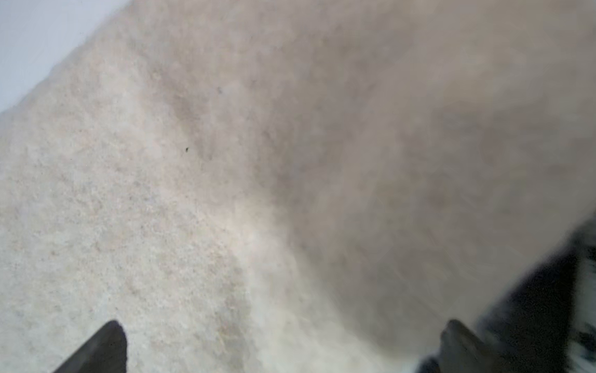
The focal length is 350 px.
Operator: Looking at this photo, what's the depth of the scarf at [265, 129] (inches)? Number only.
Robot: 6.2
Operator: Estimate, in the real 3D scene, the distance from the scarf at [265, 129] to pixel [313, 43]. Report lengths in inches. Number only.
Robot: 1.7
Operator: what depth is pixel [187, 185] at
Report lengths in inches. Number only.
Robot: 6.5
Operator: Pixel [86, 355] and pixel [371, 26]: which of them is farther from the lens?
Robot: pixel [371, 26]
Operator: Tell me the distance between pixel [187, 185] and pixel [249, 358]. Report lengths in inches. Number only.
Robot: 2.9
